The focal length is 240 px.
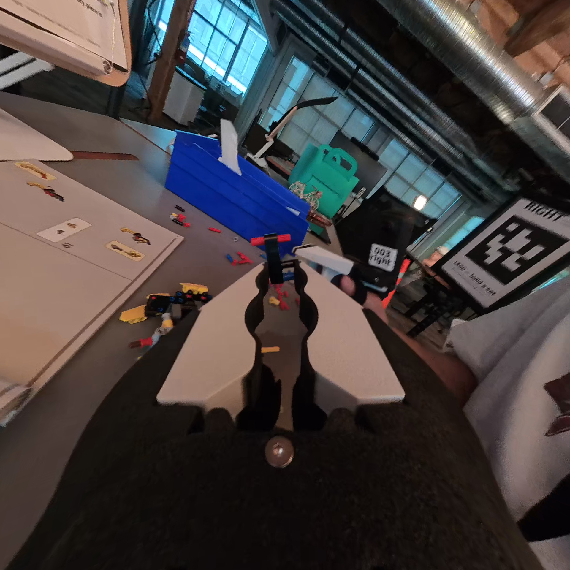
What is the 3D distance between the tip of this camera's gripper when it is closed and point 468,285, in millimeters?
745

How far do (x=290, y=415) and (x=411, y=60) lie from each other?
620.2 centimetres

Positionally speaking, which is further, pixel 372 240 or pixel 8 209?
pixel 372 240

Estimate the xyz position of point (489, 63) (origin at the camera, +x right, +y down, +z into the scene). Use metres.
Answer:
(2.198, -2.377, 2.572)

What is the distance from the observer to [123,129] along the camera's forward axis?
572 mm

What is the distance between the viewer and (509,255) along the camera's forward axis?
2.054 ft

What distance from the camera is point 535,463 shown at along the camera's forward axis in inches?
9.48

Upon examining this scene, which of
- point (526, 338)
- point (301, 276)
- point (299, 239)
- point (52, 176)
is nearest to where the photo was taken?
point (301, 276)

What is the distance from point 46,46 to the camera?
0.23 metres

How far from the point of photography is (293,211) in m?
0.46

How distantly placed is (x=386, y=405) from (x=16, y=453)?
18.2 centimetres

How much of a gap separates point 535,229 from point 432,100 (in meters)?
5.52

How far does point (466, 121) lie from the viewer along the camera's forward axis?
461.9 cm

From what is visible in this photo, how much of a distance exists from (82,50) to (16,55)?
91 millimetres

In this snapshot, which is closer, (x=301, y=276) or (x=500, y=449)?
(x=301, y=276)

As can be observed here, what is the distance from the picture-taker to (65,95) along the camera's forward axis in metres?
2.35

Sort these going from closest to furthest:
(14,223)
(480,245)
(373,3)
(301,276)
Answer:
(301,276), (14,223), (480,245), (373,3)

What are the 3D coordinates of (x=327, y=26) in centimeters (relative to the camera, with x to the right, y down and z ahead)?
(76.7, -468.7, 433.7)

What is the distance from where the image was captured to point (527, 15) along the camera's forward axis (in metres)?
2.75

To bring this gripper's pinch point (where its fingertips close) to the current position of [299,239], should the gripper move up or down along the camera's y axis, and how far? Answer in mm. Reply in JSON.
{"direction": "up", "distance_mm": 74}

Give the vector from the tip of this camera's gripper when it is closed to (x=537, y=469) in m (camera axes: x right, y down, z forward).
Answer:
(0.251, 0.198, 0.085)

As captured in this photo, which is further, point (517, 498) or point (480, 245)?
point (480, 245)

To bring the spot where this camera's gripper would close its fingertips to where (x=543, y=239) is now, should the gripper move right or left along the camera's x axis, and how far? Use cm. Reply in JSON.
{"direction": "right", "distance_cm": 62.4}

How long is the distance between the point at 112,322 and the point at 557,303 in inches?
20.42

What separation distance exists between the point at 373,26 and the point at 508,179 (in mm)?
3821

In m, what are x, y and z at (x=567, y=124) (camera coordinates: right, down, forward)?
(3.144, -1.791, 2.664)

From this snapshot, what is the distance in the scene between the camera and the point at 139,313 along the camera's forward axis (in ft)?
0.70
